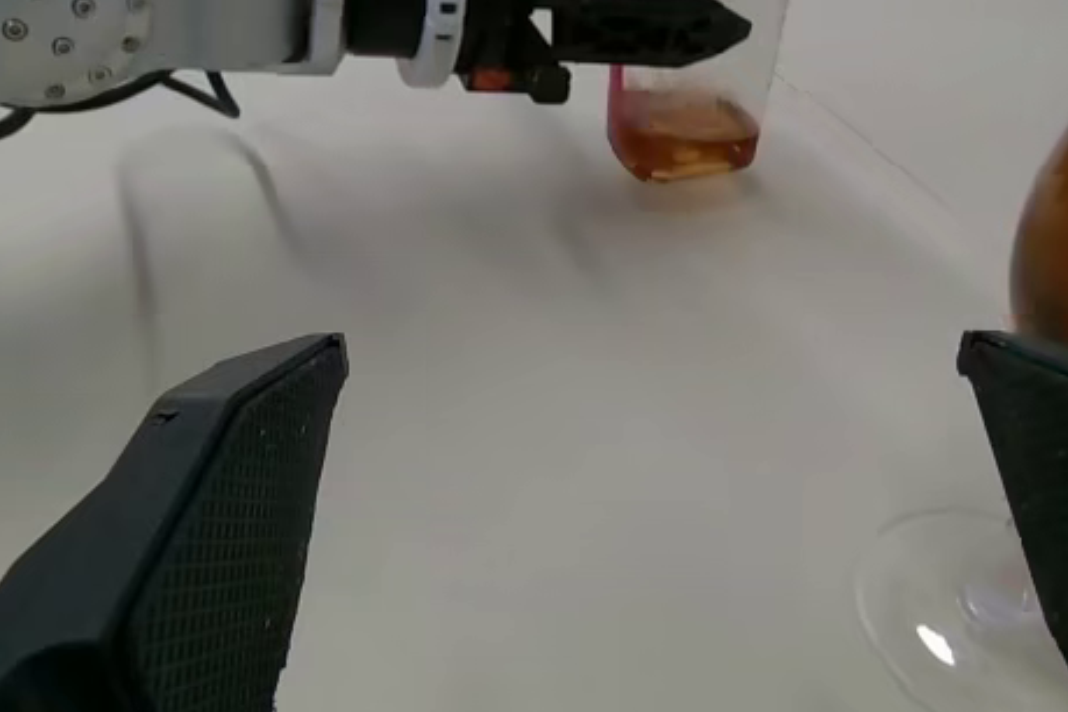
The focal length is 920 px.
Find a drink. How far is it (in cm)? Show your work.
Position in the image: (671, 136)
Edges: (610, 134), (757, 134)
Apparent size = 757 − 610 = 147 px
Actual size ≈ 6.1 cm
Distance = focal length × actual size / apparent size = 920 × 6.1 / 147 = 38.2 cm
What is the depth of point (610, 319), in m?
0.313
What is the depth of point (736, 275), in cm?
33.6
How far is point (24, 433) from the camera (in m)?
0.264
